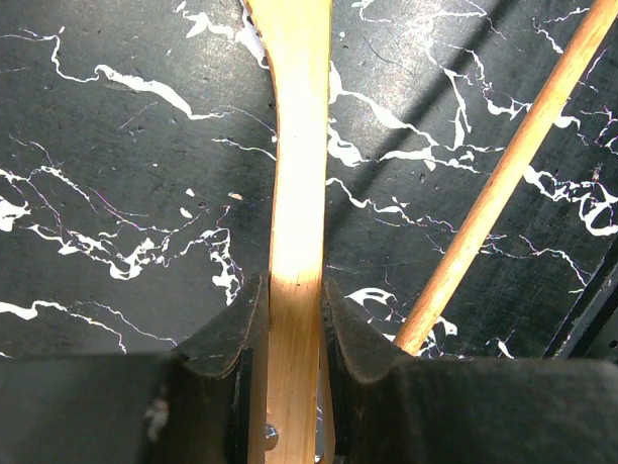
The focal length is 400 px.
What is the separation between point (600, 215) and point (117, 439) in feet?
0.960

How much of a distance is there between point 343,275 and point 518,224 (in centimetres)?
11.0

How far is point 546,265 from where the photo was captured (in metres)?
0.252

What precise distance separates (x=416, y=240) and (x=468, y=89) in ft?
0.285

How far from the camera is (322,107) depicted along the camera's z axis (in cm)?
13.3

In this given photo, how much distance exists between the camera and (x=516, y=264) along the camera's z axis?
24.9 centimetres

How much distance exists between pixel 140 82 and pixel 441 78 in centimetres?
15.4

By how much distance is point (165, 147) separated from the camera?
203 millimetres

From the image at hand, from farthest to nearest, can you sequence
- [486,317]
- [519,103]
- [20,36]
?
1. [486,317]
2. [519,103]
3. [20,36]

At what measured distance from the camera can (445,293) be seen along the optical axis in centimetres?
14.6

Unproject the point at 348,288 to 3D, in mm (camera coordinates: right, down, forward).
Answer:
(24, 34, 240)

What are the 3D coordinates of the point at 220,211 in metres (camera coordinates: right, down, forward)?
(-0.048, -0.011, 0.217)

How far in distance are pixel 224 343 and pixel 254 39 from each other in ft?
0.530

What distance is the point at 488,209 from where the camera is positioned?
0.143 m

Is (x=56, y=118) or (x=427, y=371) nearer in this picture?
(x=427, y=371)

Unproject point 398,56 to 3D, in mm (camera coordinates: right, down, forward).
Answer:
(46, -90, 204)

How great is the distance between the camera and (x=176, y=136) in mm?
203

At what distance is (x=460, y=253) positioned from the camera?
0.476 ft

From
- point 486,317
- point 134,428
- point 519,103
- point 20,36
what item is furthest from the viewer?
point 486,317

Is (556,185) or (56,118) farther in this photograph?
(556,185)

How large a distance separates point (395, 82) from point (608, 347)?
0.783ft

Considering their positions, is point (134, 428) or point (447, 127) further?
point (447, 127)

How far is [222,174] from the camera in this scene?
8.31 inches
